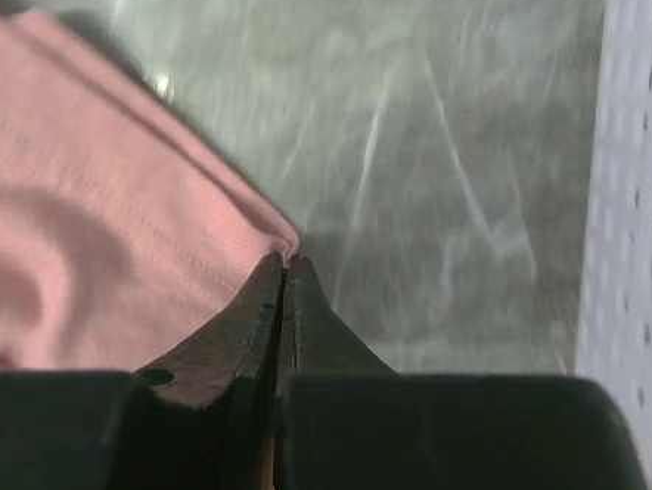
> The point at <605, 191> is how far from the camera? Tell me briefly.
14.7 cm or so.
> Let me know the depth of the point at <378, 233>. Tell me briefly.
Approximately 15.5 cm.
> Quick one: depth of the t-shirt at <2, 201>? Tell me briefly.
Looks like 14.2 cm.
